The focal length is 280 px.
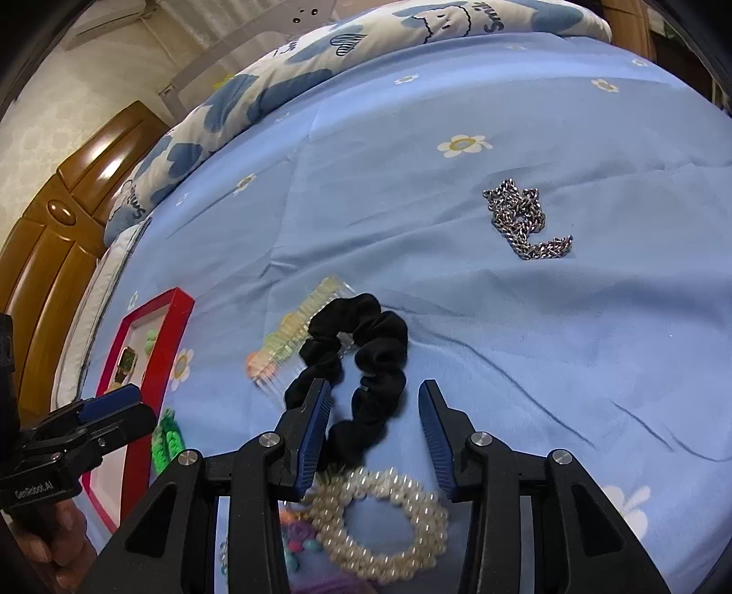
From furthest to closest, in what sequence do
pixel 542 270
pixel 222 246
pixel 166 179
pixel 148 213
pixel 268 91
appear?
pixel 148 213, pixel 166 179, pixel 268 91, pixel 222 246, pixel 542 270

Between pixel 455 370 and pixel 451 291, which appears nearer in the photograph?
pixel 455 370

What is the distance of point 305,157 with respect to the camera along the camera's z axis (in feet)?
1.06

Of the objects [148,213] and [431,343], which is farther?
[148,213]

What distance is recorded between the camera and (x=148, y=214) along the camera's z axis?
716 mm

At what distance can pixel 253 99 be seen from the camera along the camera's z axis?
1.861 ft

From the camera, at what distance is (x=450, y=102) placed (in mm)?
271

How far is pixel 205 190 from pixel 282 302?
477 millimetres

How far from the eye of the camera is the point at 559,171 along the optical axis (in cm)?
16.1

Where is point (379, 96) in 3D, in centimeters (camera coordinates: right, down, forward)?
(1.2, -36.0, 36.5)

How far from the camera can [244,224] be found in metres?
0.30

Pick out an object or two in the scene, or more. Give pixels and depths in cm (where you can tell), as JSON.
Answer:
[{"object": "wooden headboard", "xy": [55, 219]}, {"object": "clear comb clip", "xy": [293, 338]}, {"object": "silver chain", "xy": [522, 219]}, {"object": "pearl bracelet", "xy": [379, 521]}, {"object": "black scrunchie", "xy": [361, 352], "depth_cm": 13.2}]

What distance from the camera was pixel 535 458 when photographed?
0.07 m

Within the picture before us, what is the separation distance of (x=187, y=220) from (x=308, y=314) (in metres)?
0.45

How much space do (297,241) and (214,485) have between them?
20.5 cm

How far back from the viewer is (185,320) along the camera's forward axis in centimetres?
25.8

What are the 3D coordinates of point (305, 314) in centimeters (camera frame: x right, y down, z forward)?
(-4.3, 0.1, 17.9)

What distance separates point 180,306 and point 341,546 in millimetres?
276
